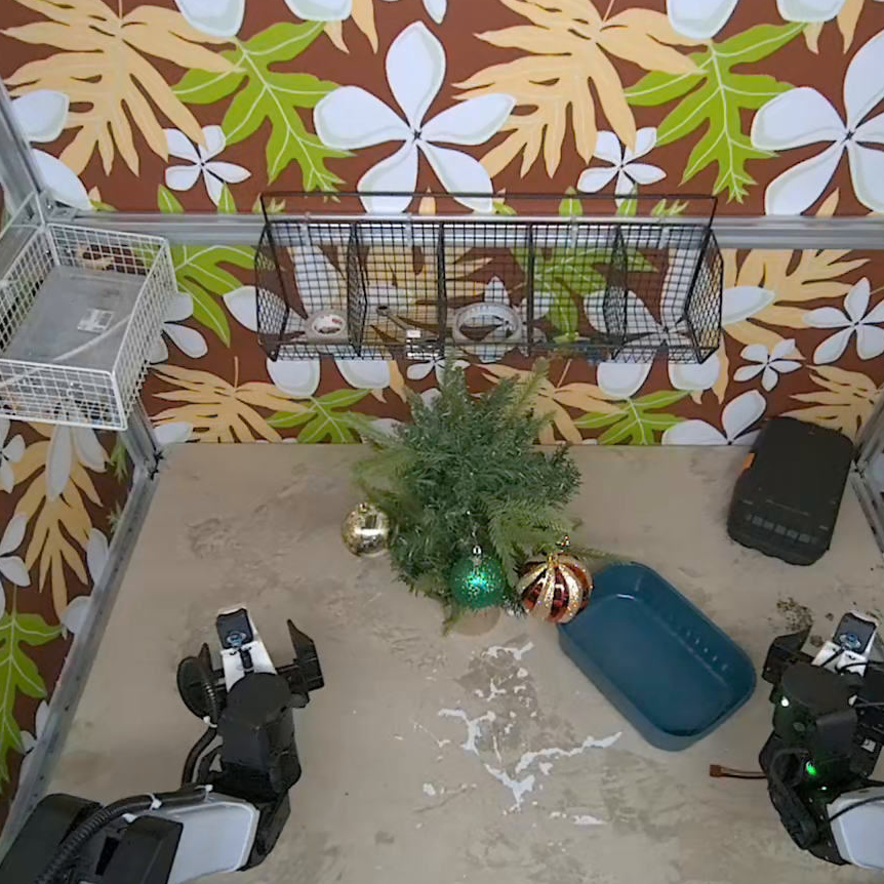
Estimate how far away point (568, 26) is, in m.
0.788
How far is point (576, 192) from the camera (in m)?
0.931
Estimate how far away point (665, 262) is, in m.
0.966
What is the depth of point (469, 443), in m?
0.776
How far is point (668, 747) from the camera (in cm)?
91.4
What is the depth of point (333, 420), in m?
1.236
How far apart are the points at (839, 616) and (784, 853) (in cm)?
35.1
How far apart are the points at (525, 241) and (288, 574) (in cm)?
55.8
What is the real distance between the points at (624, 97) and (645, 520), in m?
0.559
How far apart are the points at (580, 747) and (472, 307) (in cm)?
58.5
